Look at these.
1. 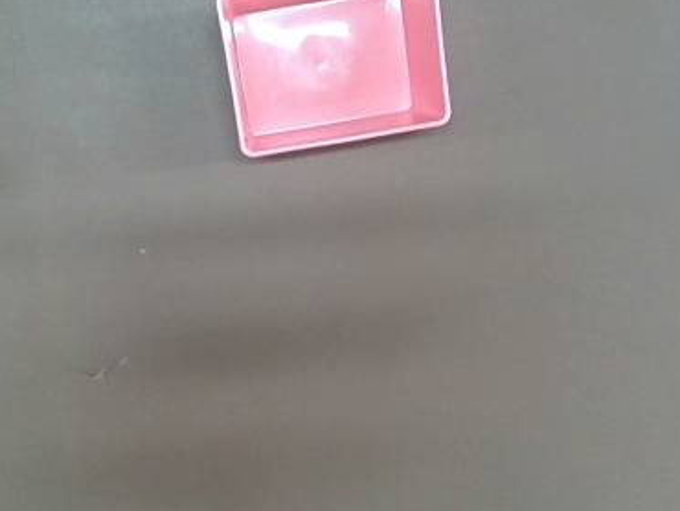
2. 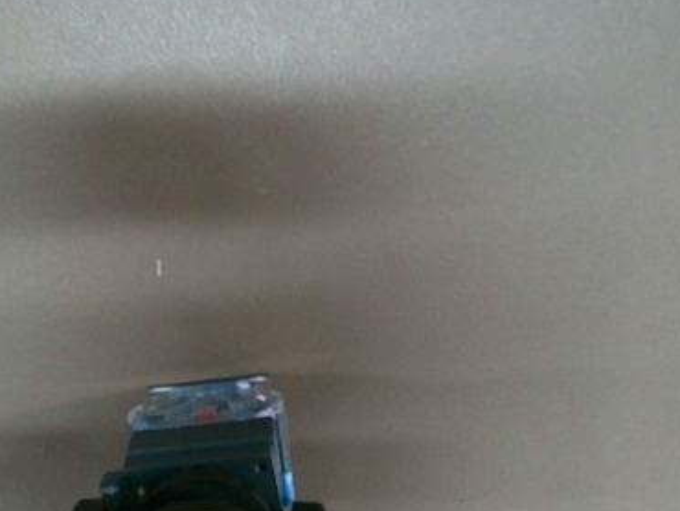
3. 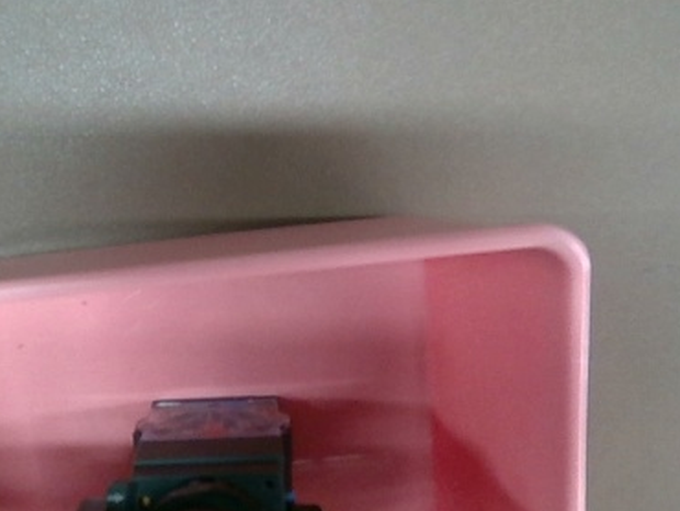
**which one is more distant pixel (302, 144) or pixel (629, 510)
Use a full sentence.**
Of pixel (302, 144) and pixel (629, 510), the one farther from the camera is pixel (629, 510).

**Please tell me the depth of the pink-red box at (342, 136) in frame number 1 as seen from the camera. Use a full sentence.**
The photo places the pink-red box at (342, 136) in frame number 1 at a depth of 20.6 inches.

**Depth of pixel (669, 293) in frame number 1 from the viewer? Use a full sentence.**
Pixel (669, 293) in frame number 1 is at a depth of 24.7 inches.

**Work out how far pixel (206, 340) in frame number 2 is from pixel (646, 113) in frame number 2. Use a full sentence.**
The Euclidean distance from pixel (206, 340) in frame number 2 to pixel (646, 113) in frame number 2 measures 4.7 inches.

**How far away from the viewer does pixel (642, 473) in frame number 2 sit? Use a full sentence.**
Pixel (642, 473) in frame number 2 has a depth from the camera of 8.0 inches.

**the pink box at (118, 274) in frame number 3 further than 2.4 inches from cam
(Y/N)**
Y

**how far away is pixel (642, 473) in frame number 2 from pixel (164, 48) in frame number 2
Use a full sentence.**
Pixel (164, 48) in frame number 2 and pixel (642, 473) in frame number 2 sit about 6.7 inches from each other.

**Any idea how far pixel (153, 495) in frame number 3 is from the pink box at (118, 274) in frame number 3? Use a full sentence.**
The actual distance between pixel (153, 495) in frame number 3 and the pink box at (118, 274) in frame number 3 is close to 1.9 inches.

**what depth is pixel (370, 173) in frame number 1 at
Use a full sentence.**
Seen from the camera, pixel (370, 173) in frame number 1 lies at a depth of 22.4 inches.

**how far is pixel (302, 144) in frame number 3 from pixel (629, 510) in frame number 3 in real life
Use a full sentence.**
The vector from pixel (629, 510) in frame number 3 to pixel (302, 144) in frame number 3 has a length of 5.5 inches.

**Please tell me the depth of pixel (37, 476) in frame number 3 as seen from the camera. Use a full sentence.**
Pixel (37, 476) in frame number 3 appears at a camera distance of 7.0 inches.

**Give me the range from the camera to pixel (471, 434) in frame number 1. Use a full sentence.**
The estimated depth of pixel (471, 434) in frame number 1 from the camera is 24.7 inches.

